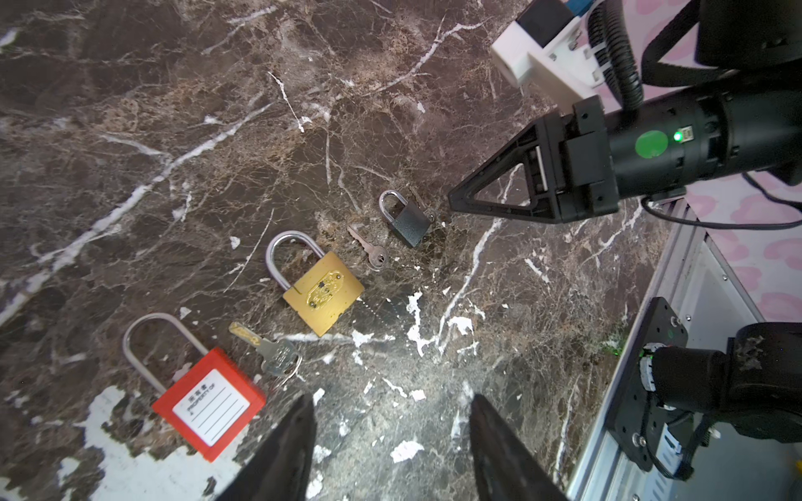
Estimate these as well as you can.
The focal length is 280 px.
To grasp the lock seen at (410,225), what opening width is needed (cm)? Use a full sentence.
The estimated width of the lock seen at (410,225) is 3.1 centimetres.
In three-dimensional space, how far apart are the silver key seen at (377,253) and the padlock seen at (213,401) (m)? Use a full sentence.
The Euclidean distance from the silver key seen at (377,253) to the padlock seen at (213,401) measures 0.144 metres.
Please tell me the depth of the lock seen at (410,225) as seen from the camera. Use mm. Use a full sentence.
From where the picture was taken, the lock seen at (410,225) is about 249 millimetres away.
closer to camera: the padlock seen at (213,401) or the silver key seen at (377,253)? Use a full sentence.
Of the padlock seen at (213,401) and the silver key seen at (377,253), the camera is closer to the padlock.
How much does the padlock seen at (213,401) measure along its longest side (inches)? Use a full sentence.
Physically, the padlock seen at (213,401) is about 3.5 inches in length.
